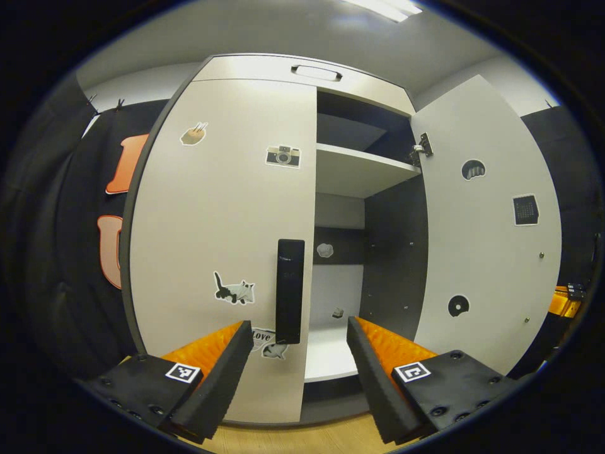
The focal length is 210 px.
Measured from the camera, is the point at [386, 214] farther than the point at [399, 328]? yes
What's the straight distance from the point at [399, 328] over to the point at [331, 98]? 0.633 m
What's the distance to the point at [184, 132] from the camera position? 0.241 m
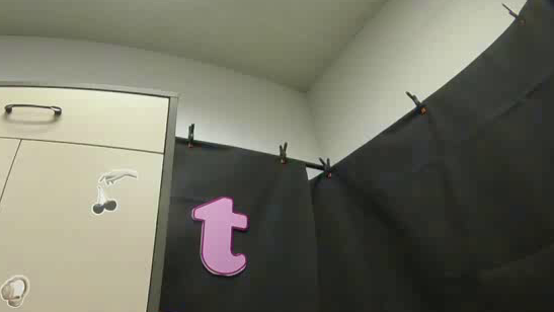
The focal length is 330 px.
Measured from the camera, is the point at [3, 60] farther than the point at [66, 106]? yes
What's the straight distance from the point at [84, 129] over to the point at [66, 106]? 0.079 m
What's the distance to the point at [84, 129] from the camera position? 0.510 m
